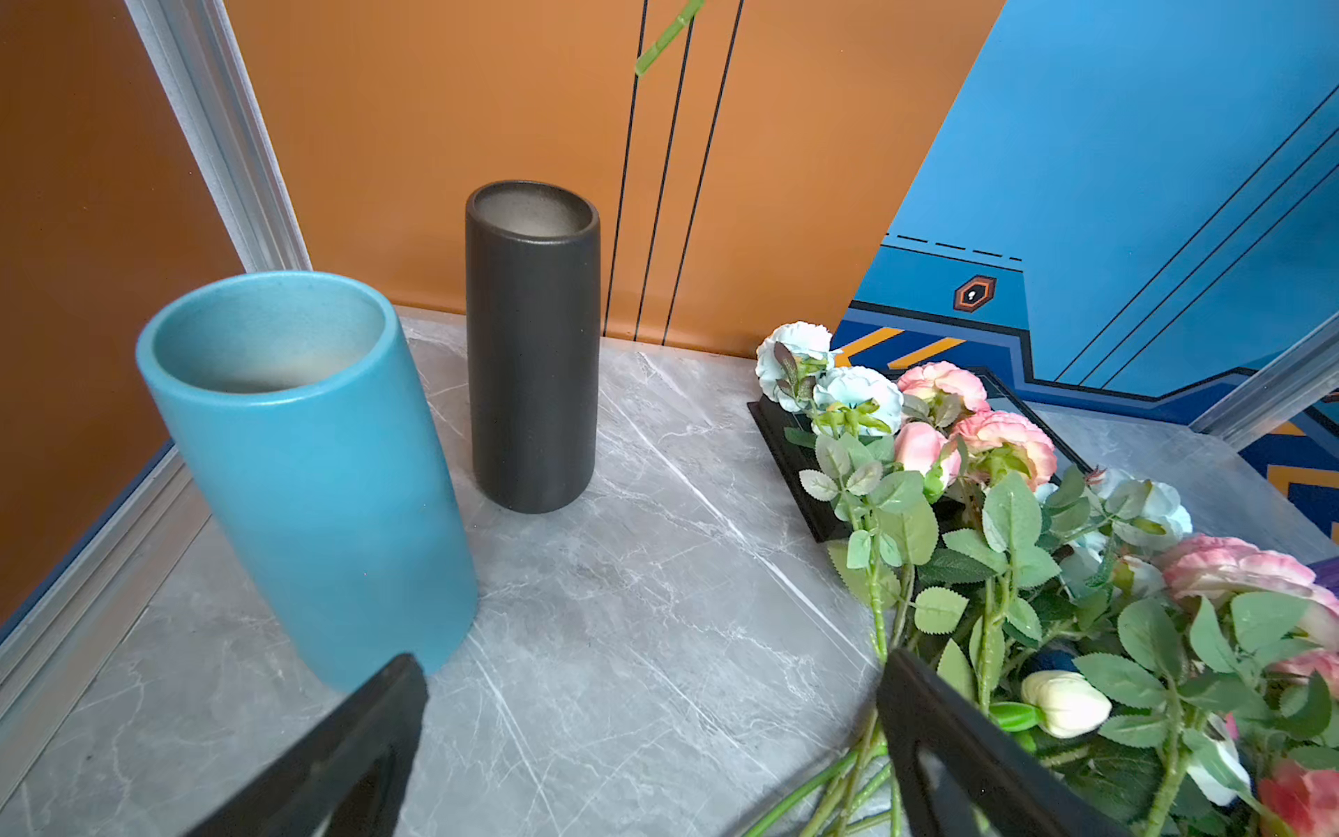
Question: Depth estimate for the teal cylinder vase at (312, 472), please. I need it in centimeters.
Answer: 15.4

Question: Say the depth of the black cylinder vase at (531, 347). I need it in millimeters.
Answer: 266

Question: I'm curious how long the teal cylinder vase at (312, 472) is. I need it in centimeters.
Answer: 21.1

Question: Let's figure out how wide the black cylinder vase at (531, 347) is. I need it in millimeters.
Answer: 78

